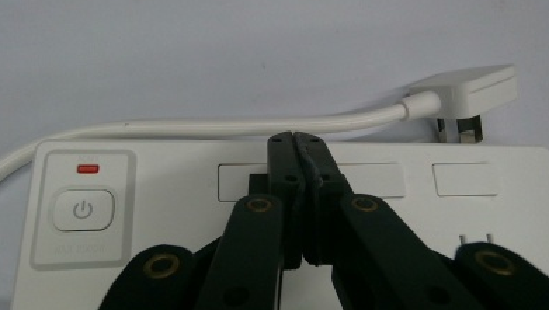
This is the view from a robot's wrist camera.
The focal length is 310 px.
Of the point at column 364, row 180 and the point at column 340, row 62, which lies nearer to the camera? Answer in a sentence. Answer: Between the point at column 364, row 180 and the point at column 340, row 62, the one more in the foreground is the point at column 364, row 180.
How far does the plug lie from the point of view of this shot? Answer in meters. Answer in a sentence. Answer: The distance from the camera to the plug comes out to 0.130 m.
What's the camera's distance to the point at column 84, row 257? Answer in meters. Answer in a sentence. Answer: The distance from the camera to the point at column 84, row 257 comes out to 0.096 m.
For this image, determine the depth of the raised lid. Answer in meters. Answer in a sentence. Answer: I can't see the raised lid here.
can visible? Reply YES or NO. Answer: NO
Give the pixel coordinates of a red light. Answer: column 86, row 170
